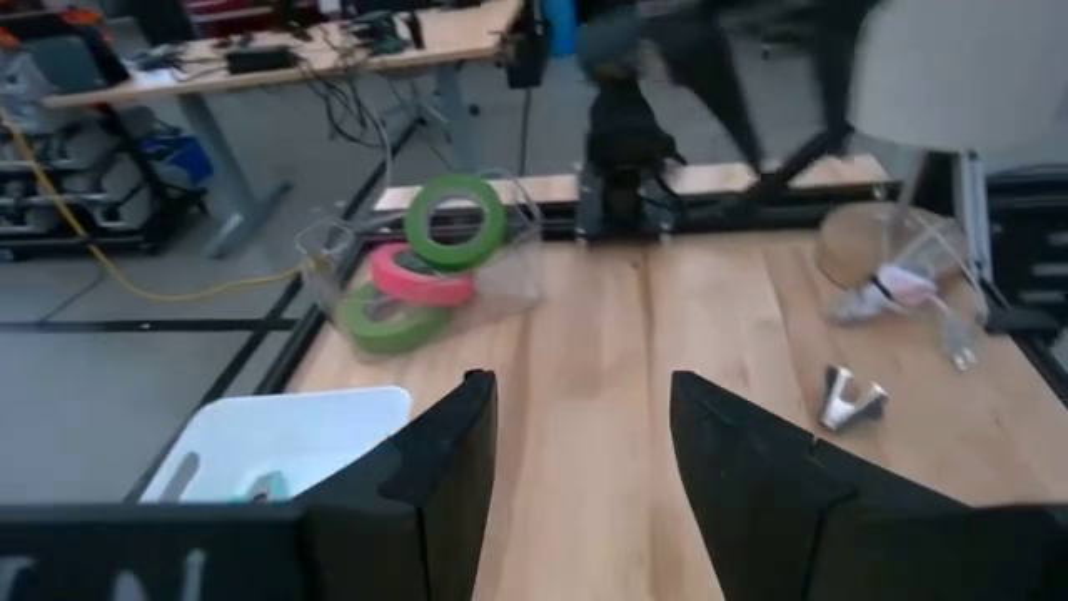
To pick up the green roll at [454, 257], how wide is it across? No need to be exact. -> approx. 5 inches
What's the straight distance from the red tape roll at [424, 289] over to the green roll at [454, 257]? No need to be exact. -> approx. 2 inches
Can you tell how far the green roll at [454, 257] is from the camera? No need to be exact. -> approx. 24 inches
